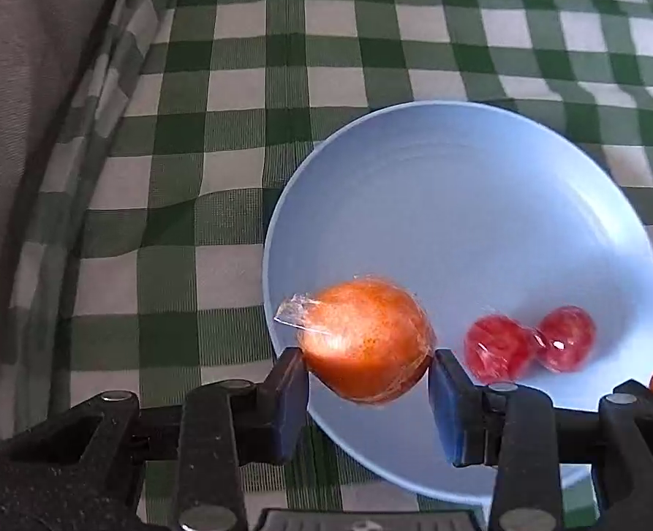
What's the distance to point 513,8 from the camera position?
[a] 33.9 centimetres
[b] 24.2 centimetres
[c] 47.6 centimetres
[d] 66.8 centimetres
[a]
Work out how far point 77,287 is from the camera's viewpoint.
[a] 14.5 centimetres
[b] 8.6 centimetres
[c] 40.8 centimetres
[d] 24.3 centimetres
[d]
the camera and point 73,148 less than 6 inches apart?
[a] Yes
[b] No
[b]
